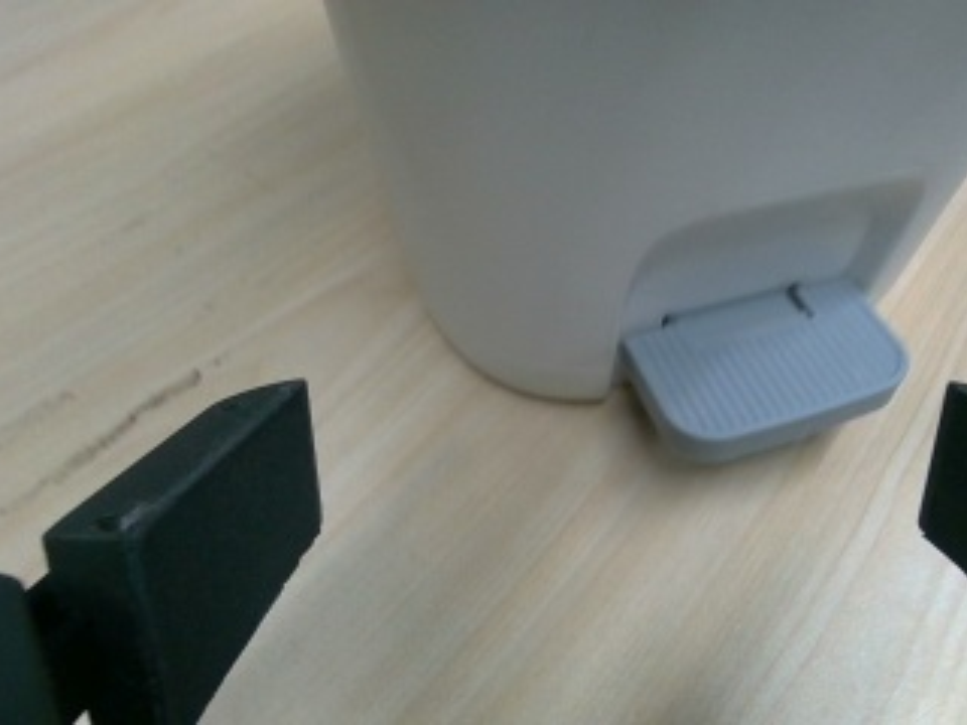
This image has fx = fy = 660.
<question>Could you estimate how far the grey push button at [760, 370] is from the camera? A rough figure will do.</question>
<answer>17 cm.</answer>
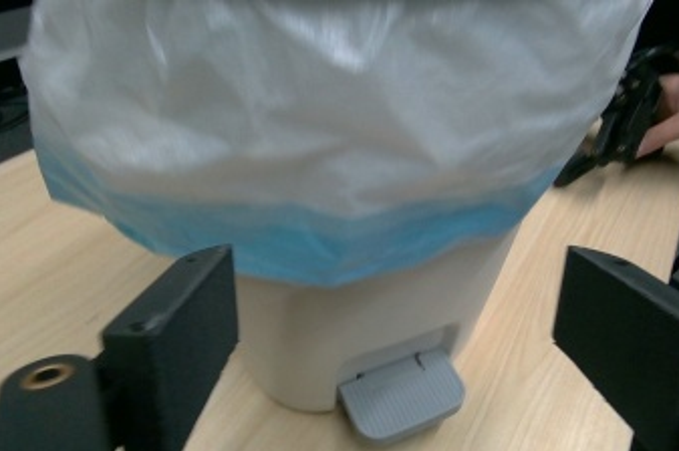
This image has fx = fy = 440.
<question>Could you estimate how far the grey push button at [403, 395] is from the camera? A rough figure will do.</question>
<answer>25 cm.</answer>
